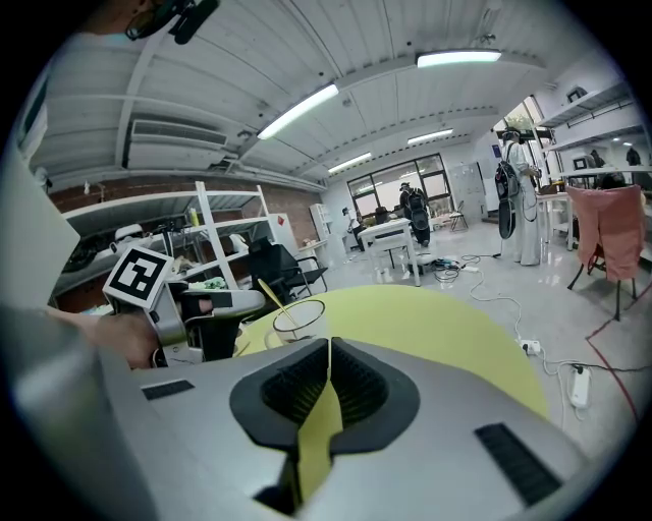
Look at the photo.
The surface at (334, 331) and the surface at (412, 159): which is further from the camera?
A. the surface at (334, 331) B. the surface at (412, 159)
B
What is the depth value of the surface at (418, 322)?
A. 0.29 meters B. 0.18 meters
A
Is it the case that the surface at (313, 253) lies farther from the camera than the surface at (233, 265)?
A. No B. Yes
B
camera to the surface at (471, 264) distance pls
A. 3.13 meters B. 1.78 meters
B
